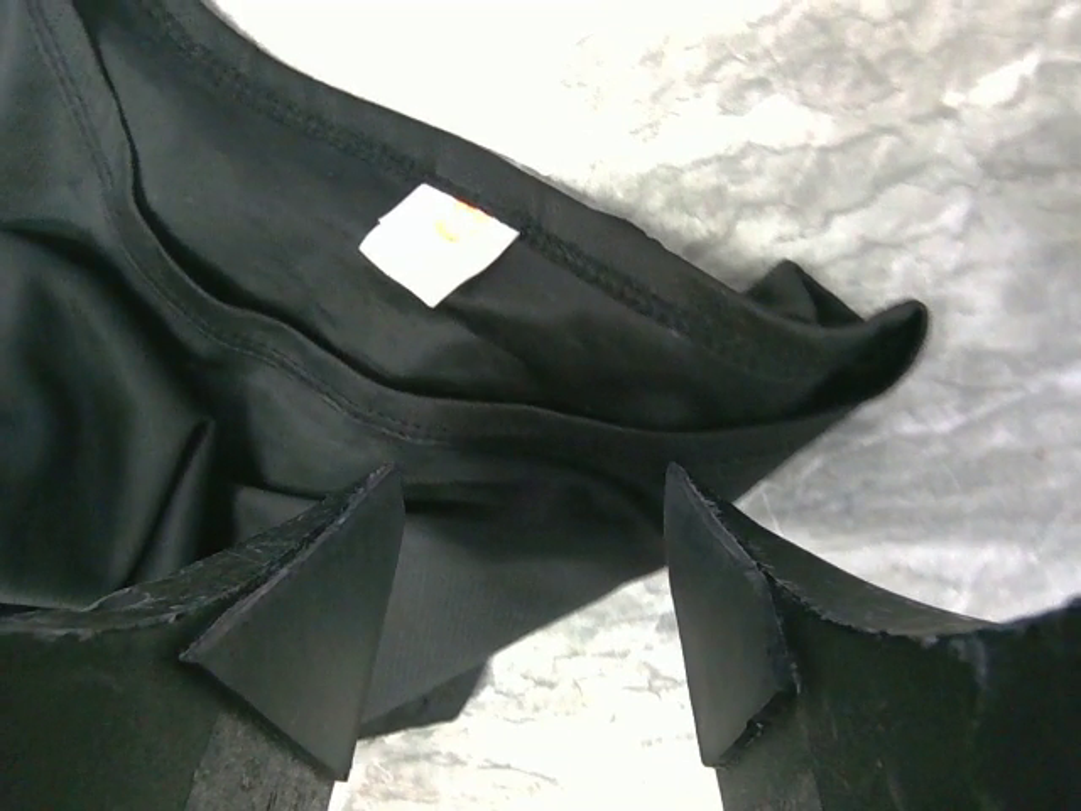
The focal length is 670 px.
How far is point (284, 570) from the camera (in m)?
0.089
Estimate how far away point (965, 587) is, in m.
0.165
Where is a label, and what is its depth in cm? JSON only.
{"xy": [438, 242], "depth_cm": 15.1}
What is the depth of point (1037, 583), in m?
0.161
